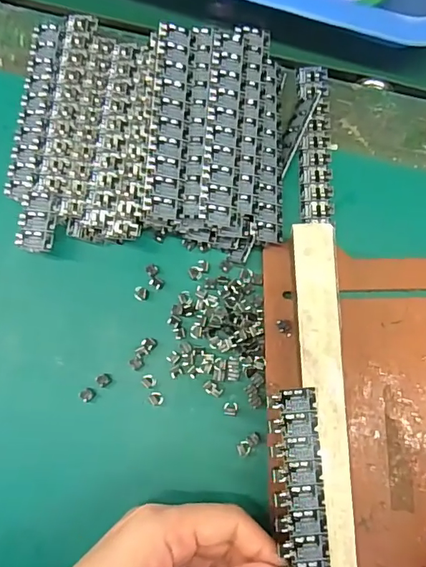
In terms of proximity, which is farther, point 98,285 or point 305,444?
point 98,285

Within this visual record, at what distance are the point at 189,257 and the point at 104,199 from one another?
54 mm

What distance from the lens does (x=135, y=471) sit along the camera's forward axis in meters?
0.254

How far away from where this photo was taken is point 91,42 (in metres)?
0.298

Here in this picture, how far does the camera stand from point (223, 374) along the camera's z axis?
0.856 ft

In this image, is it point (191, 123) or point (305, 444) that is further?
point (191, 123)

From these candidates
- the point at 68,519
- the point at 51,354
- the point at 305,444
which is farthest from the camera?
the point at 51,354

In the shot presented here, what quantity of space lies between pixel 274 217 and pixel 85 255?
11.1 centimetres

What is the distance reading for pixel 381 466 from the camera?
23.9cm

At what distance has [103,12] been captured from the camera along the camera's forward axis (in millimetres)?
344

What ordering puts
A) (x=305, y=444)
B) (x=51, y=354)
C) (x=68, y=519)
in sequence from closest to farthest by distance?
(x=305, y=444), (x=68, y=519), (x=51, y=354)

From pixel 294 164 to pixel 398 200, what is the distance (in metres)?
0.066

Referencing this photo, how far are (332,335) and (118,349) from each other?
0.393ft

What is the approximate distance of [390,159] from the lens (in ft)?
0.940

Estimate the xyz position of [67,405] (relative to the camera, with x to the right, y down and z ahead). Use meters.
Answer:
(-0.078, 0.067, 0.267)

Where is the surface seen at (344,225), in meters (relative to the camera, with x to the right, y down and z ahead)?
(0.078, -0.033, 0.275)

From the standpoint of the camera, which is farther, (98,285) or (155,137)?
(98,285)

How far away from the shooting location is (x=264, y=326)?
26.1cm

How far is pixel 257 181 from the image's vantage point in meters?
0.262

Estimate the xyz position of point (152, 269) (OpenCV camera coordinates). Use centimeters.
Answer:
(-3.3, -0.7, 27.7)

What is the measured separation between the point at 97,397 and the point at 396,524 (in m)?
0.174

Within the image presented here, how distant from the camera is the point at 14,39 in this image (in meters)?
0.325

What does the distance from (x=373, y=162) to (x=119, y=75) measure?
155 mm
